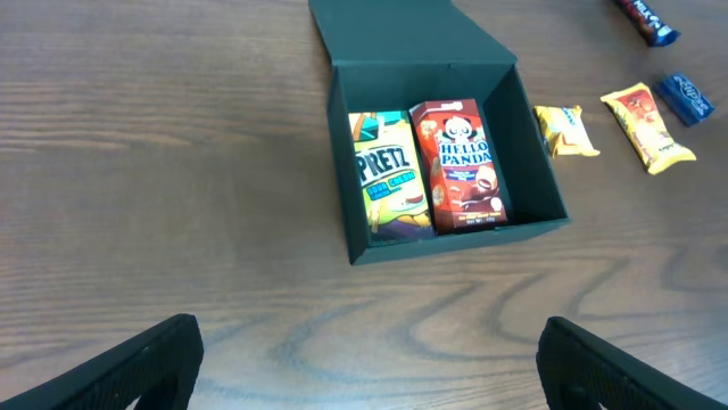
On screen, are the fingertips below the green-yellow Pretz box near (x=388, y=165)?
Yes.
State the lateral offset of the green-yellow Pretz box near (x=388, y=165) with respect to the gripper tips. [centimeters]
Maybe 2.2 cm right.
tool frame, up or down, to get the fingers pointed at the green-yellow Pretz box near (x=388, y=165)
The gripper should go down.
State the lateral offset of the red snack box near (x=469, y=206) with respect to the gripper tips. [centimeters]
Maybe 10.0 cm right.
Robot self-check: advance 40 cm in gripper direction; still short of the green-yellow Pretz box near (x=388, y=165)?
No
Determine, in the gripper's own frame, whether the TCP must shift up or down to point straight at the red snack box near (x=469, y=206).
Move the gripper down.
